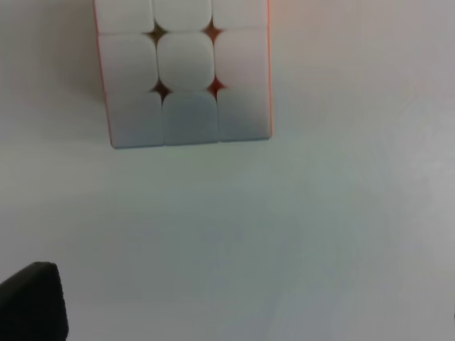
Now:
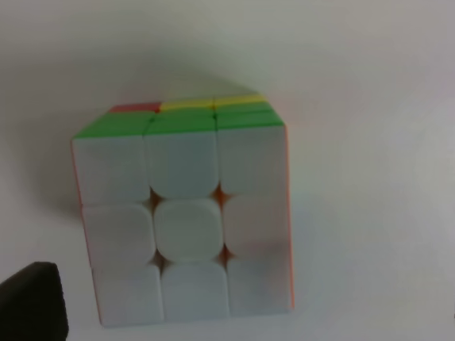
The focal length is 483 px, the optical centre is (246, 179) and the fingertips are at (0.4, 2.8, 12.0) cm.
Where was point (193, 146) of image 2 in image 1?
out of view
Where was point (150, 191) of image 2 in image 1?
[154, 23]
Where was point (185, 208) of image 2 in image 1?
[183, 40]
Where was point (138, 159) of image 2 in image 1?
out of view
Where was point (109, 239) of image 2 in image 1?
[121, 66]
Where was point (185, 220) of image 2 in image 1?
[183, 51]
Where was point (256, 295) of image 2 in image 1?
[241, 121]
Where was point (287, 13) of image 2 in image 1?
out of view
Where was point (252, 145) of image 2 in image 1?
out of view
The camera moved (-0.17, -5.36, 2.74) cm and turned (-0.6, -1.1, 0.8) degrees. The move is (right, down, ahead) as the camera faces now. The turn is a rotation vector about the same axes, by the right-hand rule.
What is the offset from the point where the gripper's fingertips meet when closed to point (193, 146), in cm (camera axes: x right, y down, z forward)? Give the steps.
In image 1: out of view, so can't triangulate
Estimated depth ≈ 12.4 cm
Right of the camera = (x - centre x) · depth / focal length = (193 - 246) · 12.4 / 483 = -1.4 cm
Down from the camera = (y - centre y) · depth / focal length = (146 - 179) · 12.4 / 483 = -0.8 cm
From the fingertips = (right, down, depth) - fingertips = (-1.4, -0.8, 12.4) - (0.4, 2.8, 12.0) = (-1.8, -3.6, 0.4) cm
Would closing now pinch that exact spot? no
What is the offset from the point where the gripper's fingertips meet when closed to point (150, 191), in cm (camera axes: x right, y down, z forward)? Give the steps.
In image 1: (154, 23)
Lens distortion: small
With the camera's turn undone = (154, 23) rotated by (0.6, 1.1, -0.8) degrees = (161, 19)
Disparity in y = 19 - 191 = -172 px
Pixels from centre = 19 - 179 = -160 px
Depth = (focal length · move down - pixels from centre · move ahead) / disparity = (483 · (-5.36) - (-160) · 2.74) / (-172) = (-2588.88 - (-438.4)) / (-172) = -2150.48 / (-172) = 12.5 cm
Right of the camera = (x - centre x) · depth / focal length = (150 - 246) · 12.5 / 483 = -2.5 cm
Down from the camera = (y - centre y) · depth / focal length = (191 - 179) · 12.5 / 483 = 0.3 cm
From the fingertips = (right, down, depth) - fingertips = (-2.5, 0.3, 12.5) - (0.4, 2.8, 12.0) = (-2.9, -2.5, 0.5) cm
Would closing now pinch that exact spot? no
